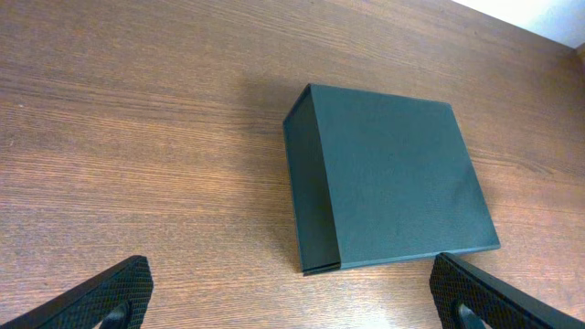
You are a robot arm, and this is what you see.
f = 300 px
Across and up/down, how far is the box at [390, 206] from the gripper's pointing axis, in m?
Right by 0.092 m, down by 0.087 m
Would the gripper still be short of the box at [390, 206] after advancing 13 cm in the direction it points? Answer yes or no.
Yes
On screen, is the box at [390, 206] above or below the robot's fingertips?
Above
